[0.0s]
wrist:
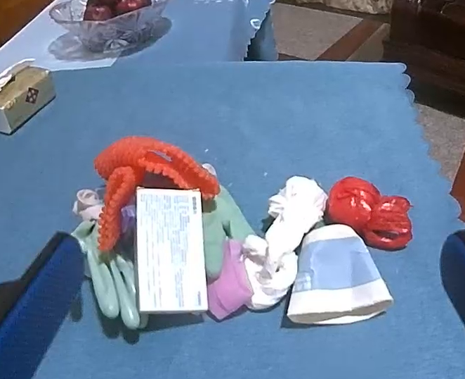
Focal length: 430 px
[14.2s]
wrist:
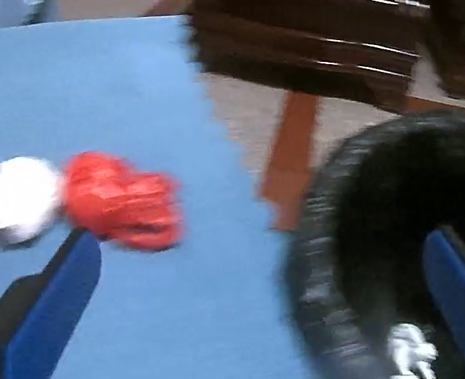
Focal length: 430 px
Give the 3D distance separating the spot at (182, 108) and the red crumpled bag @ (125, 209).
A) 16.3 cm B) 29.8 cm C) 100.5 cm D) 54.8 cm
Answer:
A) 16.3 cm
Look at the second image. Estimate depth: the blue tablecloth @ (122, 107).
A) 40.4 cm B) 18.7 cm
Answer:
A) 40.4 cm
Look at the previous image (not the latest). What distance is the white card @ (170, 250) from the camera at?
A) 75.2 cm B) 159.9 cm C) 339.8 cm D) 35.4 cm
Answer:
D) 35.4 cm
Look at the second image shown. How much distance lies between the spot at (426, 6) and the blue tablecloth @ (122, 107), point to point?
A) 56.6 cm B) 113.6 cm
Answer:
B) 113.6 cm
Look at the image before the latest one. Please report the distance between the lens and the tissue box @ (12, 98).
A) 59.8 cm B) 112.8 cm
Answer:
A) 59.8 cm
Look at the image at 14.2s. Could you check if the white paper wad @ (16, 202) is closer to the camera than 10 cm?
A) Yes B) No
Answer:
B) No
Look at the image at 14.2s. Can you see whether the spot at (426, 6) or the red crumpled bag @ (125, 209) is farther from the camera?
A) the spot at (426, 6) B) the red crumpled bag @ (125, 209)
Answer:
A) the spot at (426, 6)
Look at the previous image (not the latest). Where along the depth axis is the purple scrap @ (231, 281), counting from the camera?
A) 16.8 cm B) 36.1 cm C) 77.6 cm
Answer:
B) 36.1 cm
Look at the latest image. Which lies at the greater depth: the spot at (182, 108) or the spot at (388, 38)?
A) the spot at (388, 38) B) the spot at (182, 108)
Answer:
A) the spot at (388, 38)
